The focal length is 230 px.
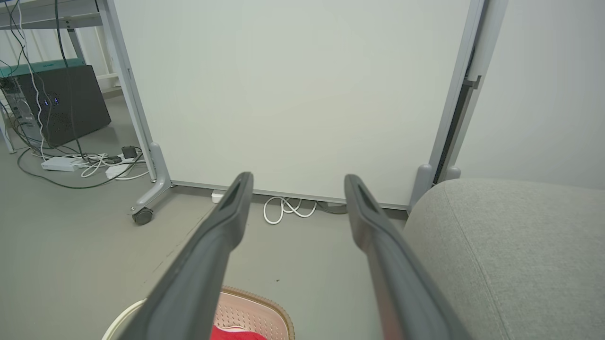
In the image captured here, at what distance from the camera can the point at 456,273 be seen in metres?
0.29

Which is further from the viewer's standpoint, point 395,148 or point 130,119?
point 130,119

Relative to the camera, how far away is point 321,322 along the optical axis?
53.7 centimetres

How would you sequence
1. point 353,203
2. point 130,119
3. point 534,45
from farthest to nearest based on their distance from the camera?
1. point 130,119
2. point 534,45
3. point 353,203

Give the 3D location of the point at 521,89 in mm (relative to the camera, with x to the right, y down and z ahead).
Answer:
(554, -198, 551)

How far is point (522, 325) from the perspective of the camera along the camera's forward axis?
20.3cm

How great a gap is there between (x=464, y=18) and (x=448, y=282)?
572mm

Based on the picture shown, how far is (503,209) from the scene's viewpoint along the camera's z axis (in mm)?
332

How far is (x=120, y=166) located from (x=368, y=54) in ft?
4.24

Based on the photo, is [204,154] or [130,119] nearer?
[204,154]

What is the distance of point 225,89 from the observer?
712 millimetres

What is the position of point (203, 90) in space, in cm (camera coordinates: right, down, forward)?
(-30.6, -24.8, 73.0)

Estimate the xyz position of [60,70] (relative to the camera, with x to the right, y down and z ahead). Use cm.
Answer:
(-146.2, -60.4, 134.3)

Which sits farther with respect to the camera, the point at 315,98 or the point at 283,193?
the point at 283,193

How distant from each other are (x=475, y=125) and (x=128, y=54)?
1.06 metres

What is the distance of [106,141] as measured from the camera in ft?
5.19

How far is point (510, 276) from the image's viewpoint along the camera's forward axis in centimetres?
24.4

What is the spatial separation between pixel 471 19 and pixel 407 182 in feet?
1.49

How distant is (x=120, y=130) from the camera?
1.79m

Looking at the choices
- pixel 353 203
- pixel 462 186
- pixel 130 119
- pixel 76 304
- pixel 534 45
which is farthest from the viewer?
pixel 130 119

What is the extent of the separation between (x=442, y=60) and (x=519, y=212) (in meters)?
0.41

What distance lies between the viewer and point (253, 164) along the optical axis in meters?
0.83

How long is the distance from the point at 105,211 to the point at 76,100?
1.23 m
